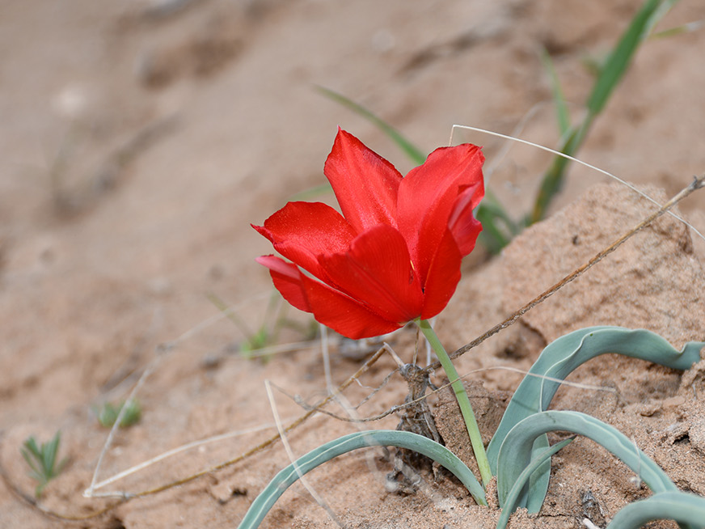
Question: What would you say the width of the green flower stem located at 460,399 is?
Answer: 3mm.

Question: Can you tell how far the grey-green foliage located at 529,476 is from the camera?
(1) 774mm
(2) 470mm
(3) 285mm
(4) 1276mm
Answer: 3

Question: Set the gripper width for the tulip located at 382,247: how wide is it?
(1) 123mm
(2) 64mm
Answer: 2

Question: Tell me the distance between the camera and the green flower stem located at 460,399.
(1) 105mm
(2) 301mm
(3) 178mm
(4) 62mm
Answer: 2

